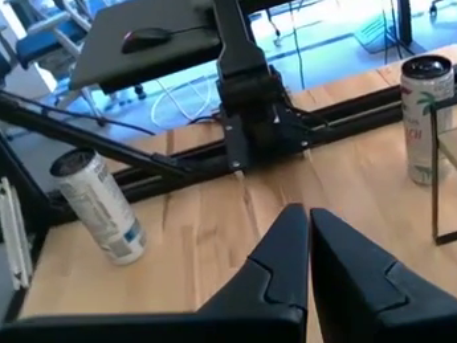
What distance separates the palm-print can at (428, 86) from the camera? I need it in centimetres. Approximately 46.5 cm.
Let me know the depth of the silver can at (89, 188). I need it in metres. The depth is 0.483 m.
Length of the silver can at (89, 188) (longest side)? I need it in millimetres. Roughly 161 mm.
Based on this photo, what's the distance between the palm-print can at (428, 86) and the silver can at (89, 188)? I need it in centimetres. Roughly 39.3 cm in a straight line.
